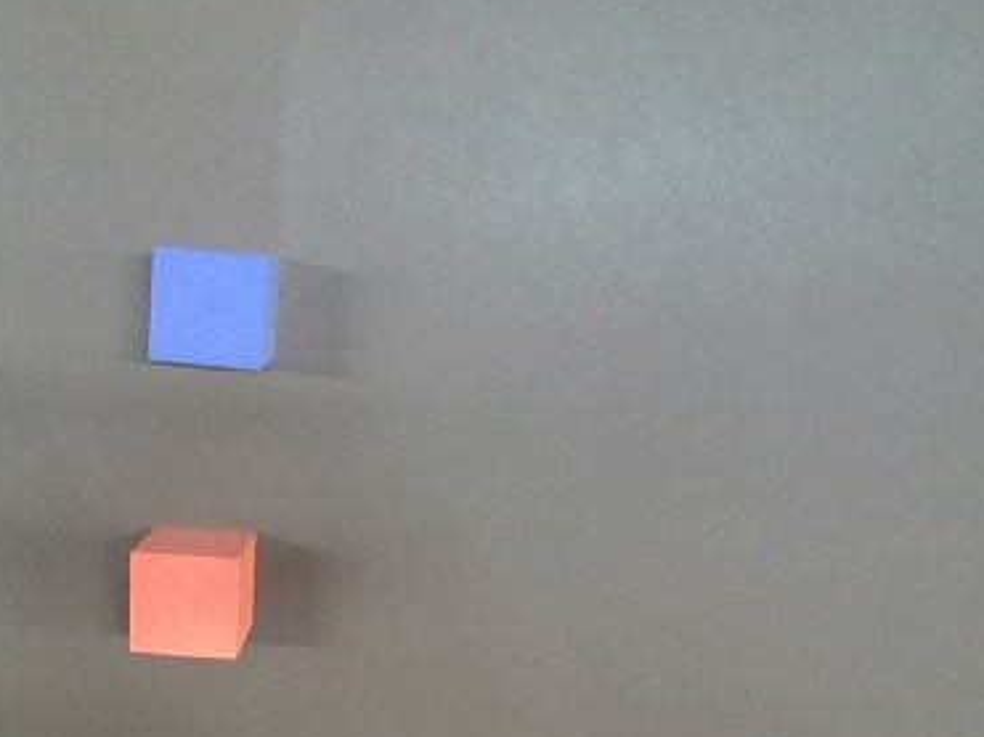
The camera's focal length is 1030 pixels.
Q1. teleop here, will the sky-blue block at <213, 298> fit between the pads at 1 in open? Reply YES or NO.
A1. NO.

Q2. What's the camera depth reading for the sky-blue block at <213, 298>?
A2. About 21.3 in.

